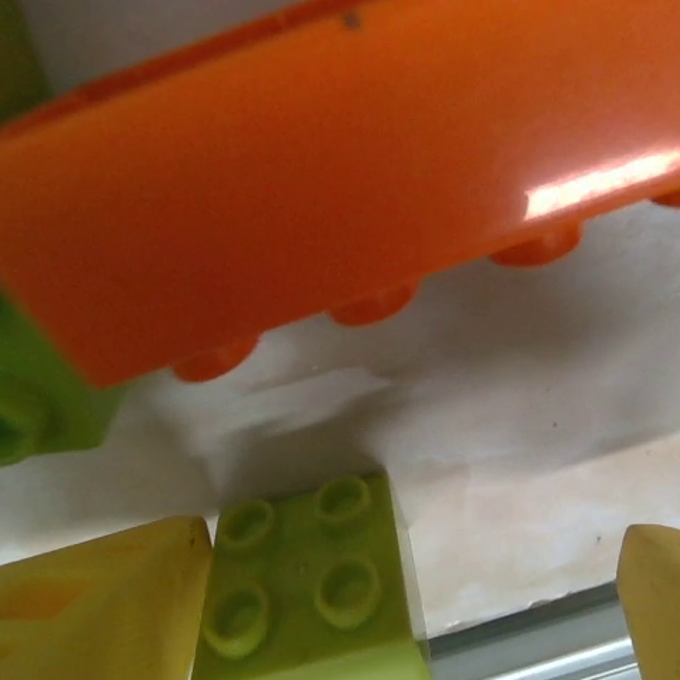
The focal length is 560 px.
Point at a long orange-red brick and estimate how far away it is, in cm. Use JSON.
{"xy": [394, 170], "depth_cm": 4.0}
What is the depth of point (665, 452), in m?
0.110
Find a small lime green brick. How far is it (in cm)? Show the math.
Location: (316, 581)
Endpoints: (210, 575), (403, 575)
Size in pixels = 403 − 210 = 193 px
Physical size ≈ 3.1 cm
Depth = focal length × physical size / size in pixels = 560 × 3.1 / 193 = 9.0 cm
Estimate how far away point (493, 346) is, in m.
0.089
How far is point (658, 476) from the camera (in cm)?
11.4
